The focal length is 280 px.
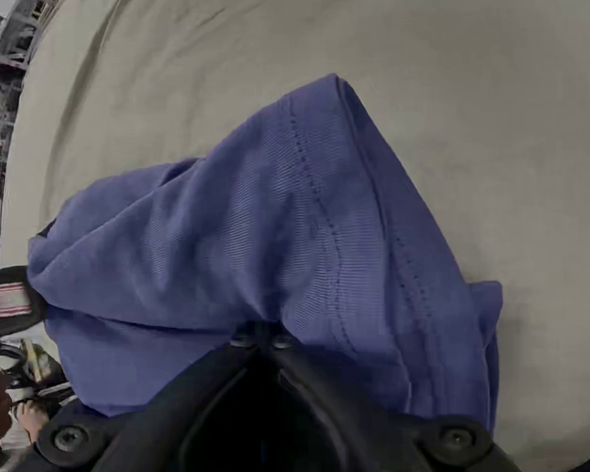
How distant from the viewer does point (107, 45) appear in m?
0.210

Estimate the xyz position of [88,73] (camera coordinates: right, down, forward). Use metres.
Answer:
(-0.237, -0.187, 0.227)

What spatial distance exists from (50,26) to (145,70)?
3.368ft

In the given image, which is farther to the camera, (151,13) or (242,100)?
(151,13)

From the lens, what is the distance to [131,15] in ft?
0.625

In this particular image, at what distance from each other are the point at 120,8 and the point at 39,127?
302 millimetres

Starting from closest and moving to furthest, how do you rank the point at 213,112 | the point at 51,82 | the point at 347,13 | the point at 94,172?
the point at 347,13
the point at 213,112
the point at 94,172
the point at 51,82

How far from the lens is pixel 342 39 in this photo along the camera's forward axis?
0.333 ft

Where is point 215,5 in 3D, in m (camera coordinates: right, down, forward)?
(-0.048, -0.149, 0.134)

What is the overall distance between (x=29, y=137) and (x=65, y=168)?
378 millimetres

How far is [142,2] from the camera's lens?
0.183 metres

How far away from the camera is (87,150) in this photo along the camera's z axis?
0.207 m

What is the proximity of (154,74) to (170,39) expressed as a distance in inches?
1.17

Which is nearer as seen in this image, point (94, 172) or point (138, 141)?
point (138, 141)

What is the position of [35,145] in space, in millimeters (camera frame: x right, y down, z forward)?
(-476, -158, 344)

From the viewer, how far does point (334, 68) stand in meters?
0.106

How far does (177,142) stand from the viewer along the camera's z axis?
0.145 meters

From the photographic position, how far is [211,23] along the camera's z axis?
0.135 metres

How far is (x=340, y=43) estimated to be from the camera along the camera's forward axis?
4.01 inches

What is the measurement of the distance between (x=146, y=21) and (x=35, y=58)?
1041 millimetres

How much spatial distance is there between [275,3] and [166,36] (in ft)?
0.321

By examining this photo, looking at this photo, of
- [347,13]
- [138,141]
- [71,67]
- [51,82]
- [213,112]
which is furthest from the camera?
[51,82]

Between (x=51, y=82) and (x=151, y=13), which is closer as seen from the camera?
(x=151, y=13)
